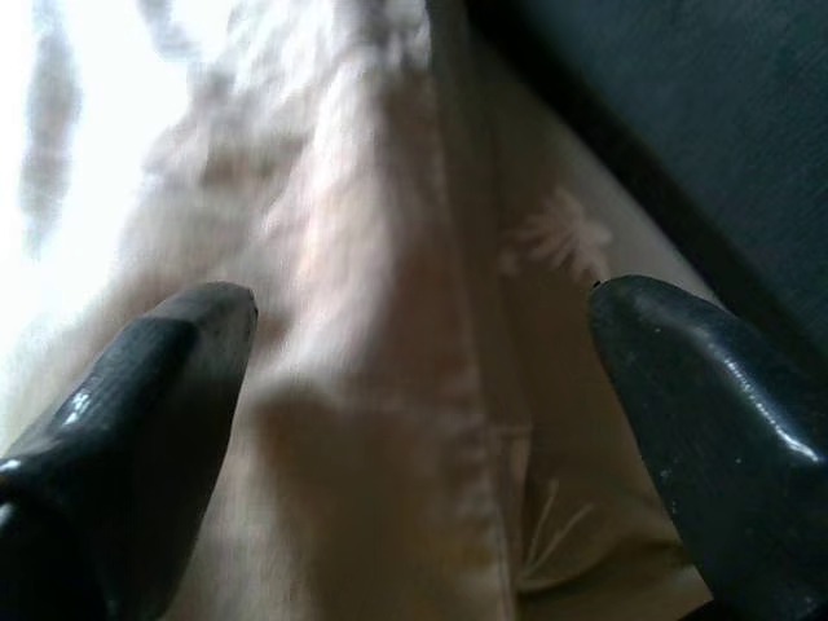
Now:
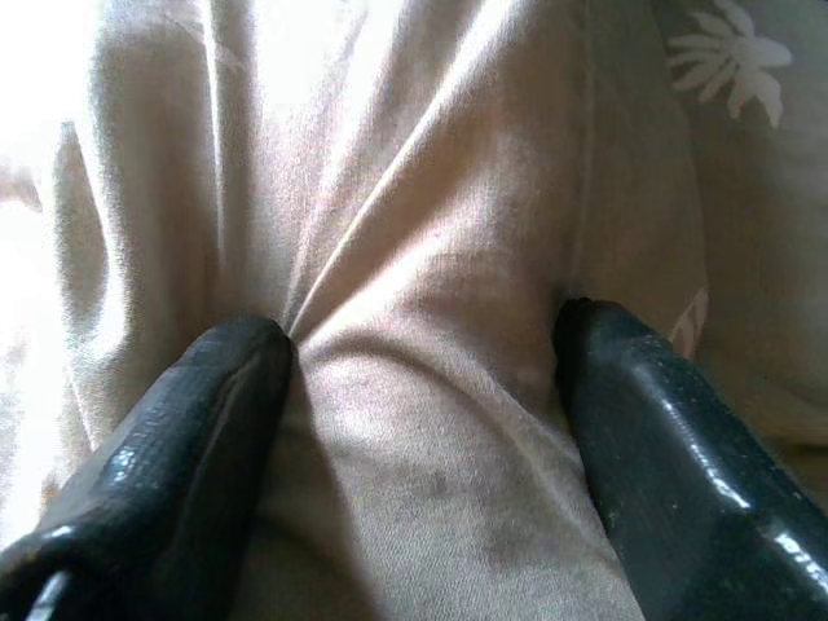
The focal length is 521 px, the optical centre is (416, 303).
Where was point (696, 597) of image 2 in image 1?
on the gripper
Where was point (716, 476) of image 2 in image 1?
on the gripper
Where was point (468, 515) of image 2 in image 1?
out of view
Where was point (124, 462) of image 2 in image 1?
on the gripper
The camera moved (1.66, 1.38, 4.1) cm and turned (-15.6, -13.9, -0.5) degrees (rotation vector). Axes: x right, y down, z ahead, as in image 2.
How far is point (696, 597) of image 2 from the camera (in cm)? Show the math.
In image 1: it moves with the camera, so can't triangulate
Depth by eye ≈ 6.0 cm
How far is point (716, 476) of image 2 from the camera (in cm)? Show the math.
In image 1: it moves with the camera, so can't triangulate
Depth by eye ≈ 5.7 cm
